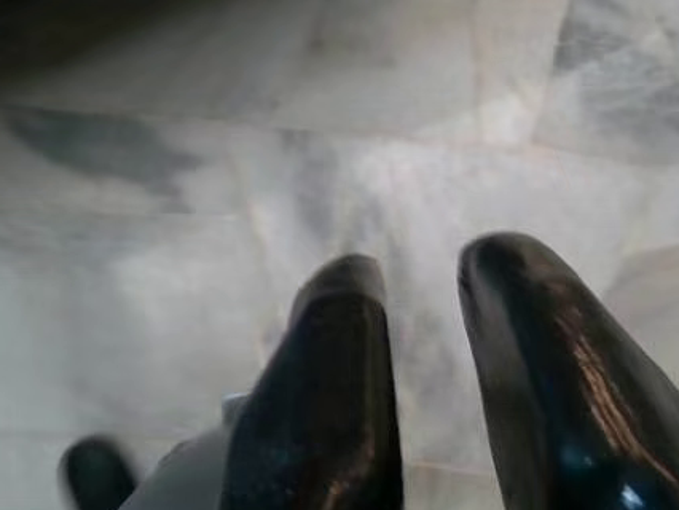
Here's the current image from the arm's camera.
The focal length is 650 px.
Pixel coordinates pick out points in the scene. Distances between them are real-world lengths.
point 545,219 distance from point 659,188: 4.6 inches
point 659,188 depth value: 25.2 inches
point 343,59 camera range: 26.0 inches
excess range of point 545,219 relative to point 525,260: 22.1 inches
